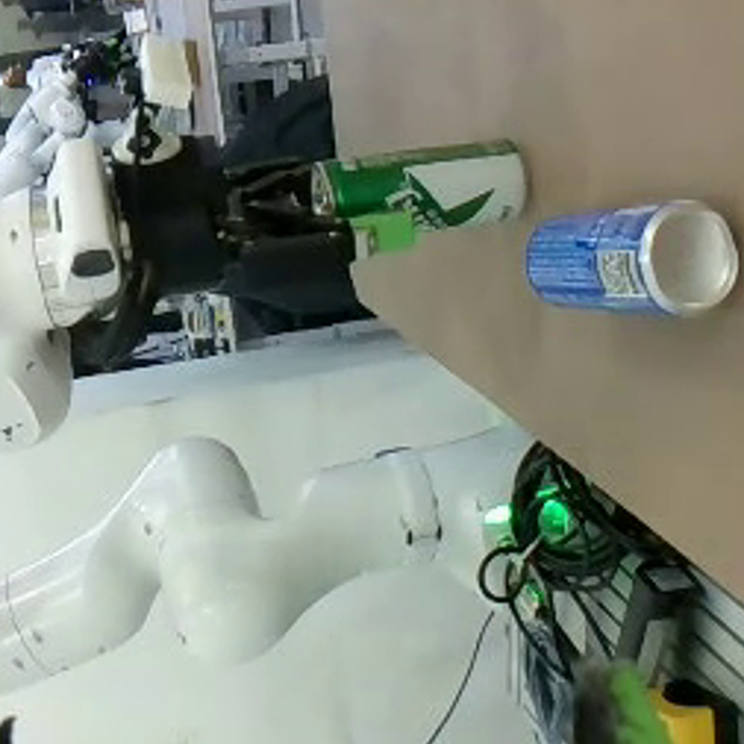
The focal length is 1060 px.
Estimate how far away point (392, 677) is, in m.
2.264
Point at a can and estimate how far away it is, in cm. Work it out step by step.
Location: (666, 257)
Edge pixels: (632, 210), (632, 310)
Span in the image = 310 - 210 = 100 px
Actual span ≈ 4.6 cm
Distance from the camera = focal length · actual span / span in the image = 1060 · 4.6 / 100 = 48.8 cm
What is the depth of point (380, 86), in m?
0.917
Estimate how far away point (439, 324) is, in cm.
88.4
